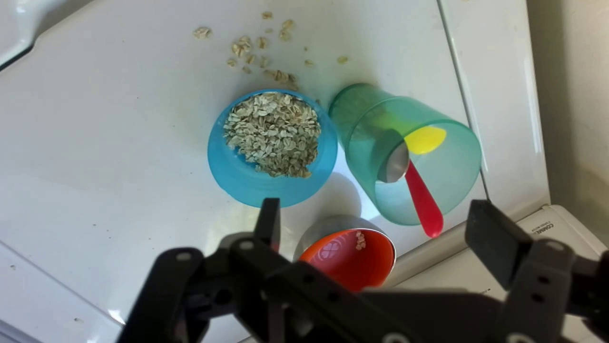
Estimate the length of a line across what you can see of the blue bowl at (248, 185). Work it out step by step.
True span ≈ 12.1 cm
Edges: (208, 148), (337, 148)
Span in pixels = 337 − 208 = 129 px
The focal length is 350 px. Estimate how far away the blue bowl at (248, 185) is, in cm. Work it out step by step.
Depth = focal length × true span ÷ span in pixels = 350 × 12.1 ÷ 129 = 32.8 cm
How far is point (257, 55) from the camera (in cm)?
32.2
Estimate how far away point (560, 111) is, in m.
0.48
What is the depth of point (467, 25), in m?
0.35
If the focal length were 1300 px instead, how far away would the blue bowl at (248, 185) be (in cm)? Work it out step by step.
Depth = focal length × true span ÷ span in pixels = 1300 × 12.1 ÷ 129 = 121.9 cm
